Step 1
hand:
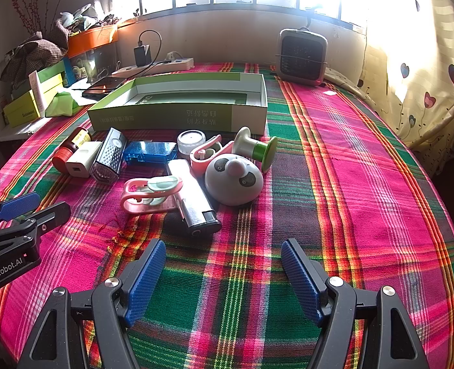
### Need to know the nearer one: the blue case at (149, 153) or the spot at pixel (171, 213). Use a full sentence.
Out of the blue case at (149, 153) and the spot at pixel (171, 213), closest to the camera is the spot at pixel (171, 213).

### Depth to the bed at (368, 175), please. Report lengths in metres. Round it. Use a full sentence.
The estimated depth of the bed at (368, 175) from the camera is 0.17 m.

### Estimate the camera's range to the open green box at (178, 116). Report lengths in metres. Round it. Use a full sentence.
From where the picture was taken, the open green box at (178, 116) is about 0.21 m away.

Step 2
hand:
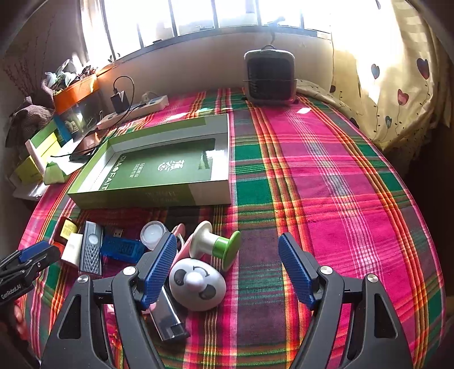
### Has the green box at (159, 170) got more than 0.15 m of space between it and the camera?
yes

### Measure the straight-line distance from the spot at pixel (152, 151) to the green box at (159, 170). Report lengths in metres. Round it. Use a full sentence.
From the spot at pixel (152, 151) to the green box at (159, 170) it is 0.06 m.

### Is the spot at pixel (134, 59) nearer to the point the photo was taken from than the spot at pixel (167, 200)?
no

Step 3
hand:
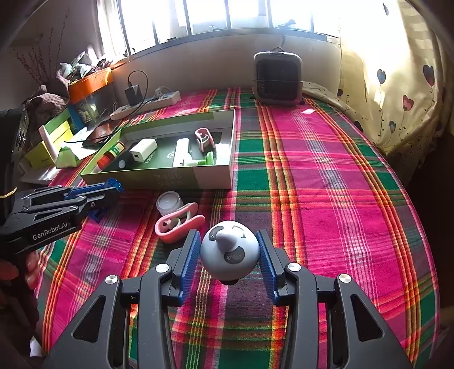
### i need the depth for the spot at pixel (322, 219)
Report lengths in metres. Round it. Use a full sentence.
The spot at pixel (322, 219) lies at roughly 0.15 m from the camera.

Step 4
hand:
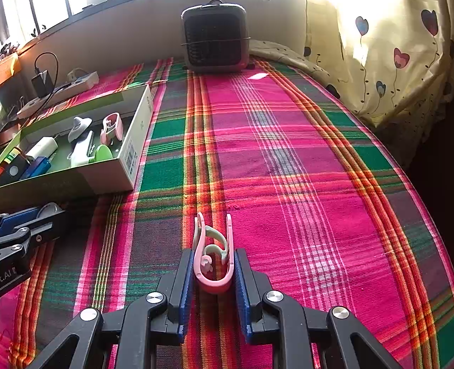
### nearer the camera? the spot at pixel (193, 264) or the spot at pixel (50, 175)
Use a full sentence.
Between the spot at pixel (50, 175) and the spot at pixel (193, 264), the nearer to the camera turns out to be the spot at pixel (193, 264).

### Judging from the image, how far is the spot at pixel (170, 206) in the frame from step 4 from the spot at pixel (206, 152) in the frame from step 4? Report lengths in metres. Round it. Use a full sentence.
distance from the spot at pixel (170, 206) in the frame from step 4 to the spot at pixel (206, 152) in the frame from step 4 is roughly 0.06 m

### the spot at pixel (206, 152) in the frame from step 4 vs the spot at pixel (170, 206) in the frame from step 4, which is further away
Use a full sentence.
Ranking the spot at pixel (206, 152) in the frame from step 4 and the spot at pixel (170, 206) in the frame from step 4 by depth, the farther comes out as the spot at pixel (206, 152) in the frame from step 4.

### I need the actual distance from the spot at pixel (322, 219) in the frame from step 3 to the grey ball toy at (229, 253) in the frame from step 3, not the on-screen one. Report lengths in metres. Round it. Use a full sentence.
The distance of the spot at pixel (322, 219) in the frame from step 3 from the grey ball toy at (229, 253) in the frame from step 3 is about 0.11 m.

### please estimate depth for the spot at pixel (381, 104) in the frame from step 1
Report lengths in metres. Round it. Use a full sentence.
Seen from the camera, the spot at pixel (381, 104) in the frame from step 1 lies at a depth of 0.43 m.

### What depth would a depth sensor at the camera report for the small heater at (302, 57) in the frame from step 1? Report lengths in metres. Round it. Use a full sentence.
The estimated depth of the small heater at (302, 57) in the frame from step 1 from the camera is 0.35 m.

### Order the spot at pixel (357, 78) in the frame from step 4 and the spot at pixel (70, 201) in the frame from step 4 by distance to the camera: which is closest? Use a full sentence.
Of the spot at pixel (357, 78) in the frame from step 4 and the spot at pixel (70, 201) in the frame from step 4, the lower depth value goes to the spot at pixel (70, 201) in the frame from step 4.

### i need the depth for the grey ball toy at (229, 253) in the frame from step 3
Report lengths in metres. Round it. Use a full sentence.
The grey ball toy at (229, 253) in the frame from step 3 is at a depth of 0.10 m.

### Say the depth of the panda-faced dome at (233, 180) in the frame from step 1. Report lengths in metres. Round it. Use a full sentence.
From the lens, the panda-faced dome at (233, 180) in the frame from step 1 is about 0.14 m away.

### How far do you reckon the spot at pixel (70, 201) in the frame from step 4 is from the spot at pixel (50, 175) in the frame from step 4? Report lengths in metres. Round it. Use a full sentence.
The segment joining the spot at pixel (70, 201) in the frame from step 4 and the spot at pixel (50, 175) in the frame from step 4 has a length of 0.03 m.

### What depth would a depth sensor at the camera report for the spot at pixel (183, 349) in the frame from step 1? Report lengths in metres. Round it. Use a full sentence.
The spot at pixel (183, 349) in the frame from step 1 lies at roughly 0.07 m from the camera.

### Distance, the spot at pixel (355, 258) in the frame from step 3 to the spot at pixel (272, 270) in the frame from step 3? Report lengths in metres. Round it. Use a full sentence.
Measured in 3D, the distance from the spot at pixel (355, 258) in the frame from step 3 to the spot at pixel (272, 270) in the frame from step 3 is 0.11 m.

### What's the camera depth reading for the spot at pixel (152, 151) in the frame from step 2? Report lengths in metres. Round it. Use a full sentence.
The range from the camera to the spot at pixel (152, 151) in the frame from step 2 is 0.27 m.

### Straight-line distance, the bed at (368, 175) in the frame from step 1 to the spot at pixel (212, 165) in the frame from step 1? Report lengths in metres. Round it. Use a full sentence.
The bed at (368, 175) in the frame from step 1 and the spot at pixel (212, 165) in the frame from step 1 are 0.16 m apart.

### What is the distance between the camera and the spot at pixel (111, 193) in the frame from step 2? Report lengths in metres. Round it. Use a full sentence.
The distance between the lens and the spot at pixel (111, 193) in the frame from step 2 is 0.17 m.

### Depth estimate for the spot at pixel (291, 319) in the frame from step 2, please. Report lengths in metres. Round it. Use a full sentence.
The range from the camera to the spot at pixel (291, 319) in the frame from step 2 is 0.10 m.

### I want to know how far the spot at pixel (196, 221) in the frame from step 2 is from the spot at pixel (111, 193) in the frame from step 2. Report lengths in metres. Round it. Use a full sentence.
The segment joining the spot at pixel (196, 221) in the frame from step 2 and the spot at pixel (111, 193) in the frame from step 2 has a length of 0.11 m.

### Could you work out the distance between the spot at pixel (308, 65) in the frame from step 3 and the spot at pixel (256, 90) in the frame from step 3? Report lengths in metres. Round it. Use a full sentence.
The distance separating the spot at pixel (308, 65) in the frame from step 3 and the spot at pixel (256, 90) in the frame from step 3 is roughly 0.28 m.

